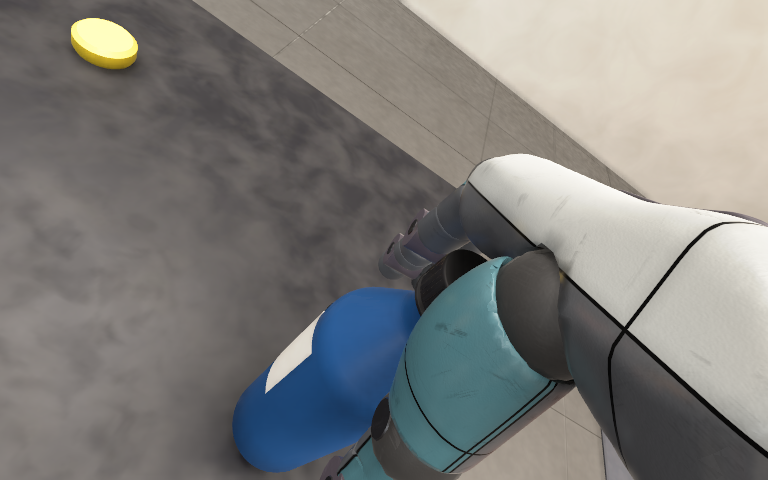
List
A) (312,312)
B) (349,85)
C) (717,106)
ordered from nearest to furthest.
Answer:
1. (312,312)
2. (349,85)
3. (717,106)

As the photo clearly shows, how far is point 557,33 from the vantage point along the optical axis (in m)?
3.000

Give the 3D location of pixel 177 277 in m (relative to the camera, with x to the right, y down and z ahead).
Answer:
(-0.158, 0.029, 0.325)

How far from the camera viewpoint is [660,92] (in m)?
3.077

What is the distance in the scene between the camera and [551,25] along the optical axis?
9.765 feet

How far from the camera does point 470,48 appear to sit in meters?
3.220

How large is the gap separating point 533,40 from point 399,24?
3.245 feet

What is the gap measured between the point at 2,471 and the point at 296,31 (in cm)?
231.8

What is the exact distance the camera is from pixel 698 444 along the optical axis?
59mm

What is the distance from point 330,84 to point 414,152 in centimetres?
53.3

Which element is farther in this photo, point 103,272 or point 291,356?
point 103,272

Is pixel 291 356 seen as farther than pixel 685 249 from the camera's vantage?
Yes

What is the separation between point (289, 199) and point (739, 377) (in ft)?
1.307

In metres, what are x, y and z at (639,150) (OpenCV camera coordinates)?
(2.047, -0.717, 3.397)

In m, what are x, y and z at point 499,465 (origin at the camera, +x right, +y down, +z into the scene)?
(0.386, 0.753, 1.416)

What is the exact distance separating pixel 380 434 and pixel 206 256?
0.270m

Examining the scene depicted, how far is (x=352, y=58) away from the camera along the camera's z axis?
92.09 inches

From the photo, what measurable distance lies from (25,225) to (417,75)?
2.599 metres

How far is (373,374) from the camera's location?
0.174 m

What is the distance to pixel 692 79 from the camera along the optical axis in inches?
116.90

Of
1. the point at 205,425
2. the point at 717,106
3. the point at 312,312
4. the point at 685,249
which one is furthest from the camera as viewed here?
the point at 717,106

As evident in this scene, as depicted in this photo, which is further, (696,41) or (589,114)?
(589,114)

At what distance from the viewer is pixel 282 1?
2.277m
